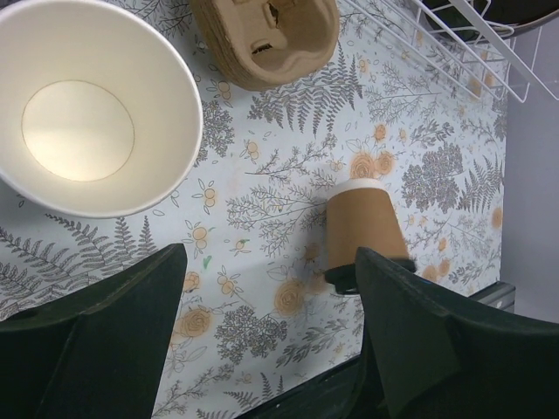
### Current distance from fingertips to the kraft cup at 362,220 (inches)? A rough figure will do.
7 inches

